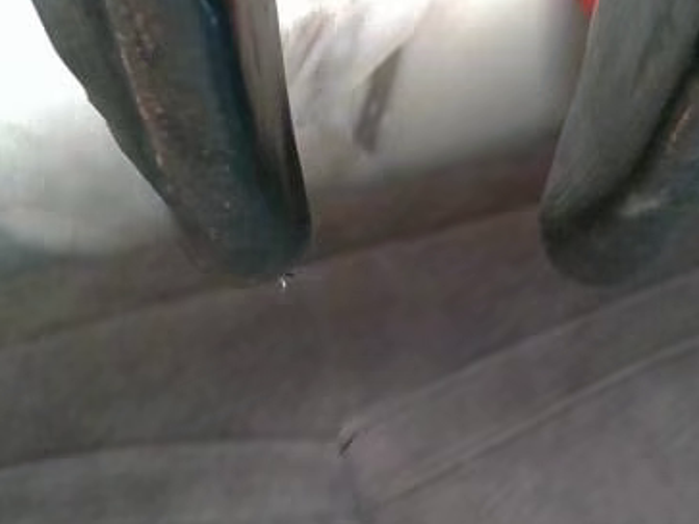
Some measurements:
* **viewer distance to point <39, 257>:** 73 cm
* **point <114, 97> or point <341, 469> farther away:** point <341, 469>
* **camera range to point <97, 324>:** 50 cm
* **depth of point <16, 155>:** 68 cm
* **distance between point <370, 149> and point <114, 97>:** 68 cm
